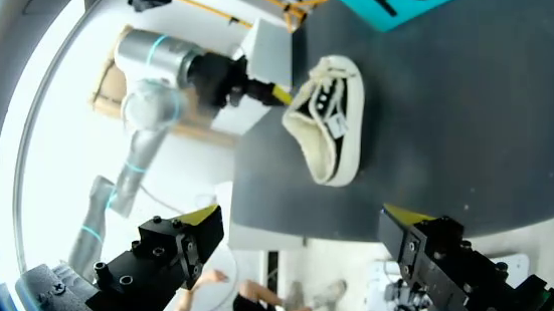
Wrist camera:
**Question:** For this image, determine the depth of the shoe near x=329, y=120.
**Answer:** 33.5 cm

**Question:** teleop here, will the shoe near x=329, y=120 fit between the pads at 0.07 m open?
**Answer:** no

